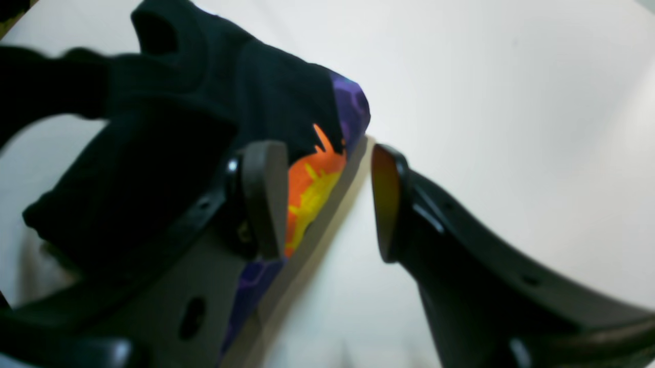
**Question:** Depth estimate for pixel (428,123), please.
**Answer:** Pixel (428,123) sits 0.253 m from the camera.

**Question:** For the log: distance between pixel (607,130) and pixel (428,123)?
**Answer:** Measured in 3D, the distance from pixel (607,130) to pixel (428,123) is 0.151 m.

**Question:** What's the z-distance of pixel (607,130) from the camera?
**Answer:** The z-distance from the camera to pixel (607,130) is 0.237 m.

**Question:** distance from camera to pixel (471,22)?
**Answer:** The depth of pixel (471,22) is 0.305 m.

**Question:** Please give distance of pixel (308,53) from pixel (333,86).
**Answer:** The actual distance between pixel (308,53) and pixel (333,86) is close to 0.135 m.

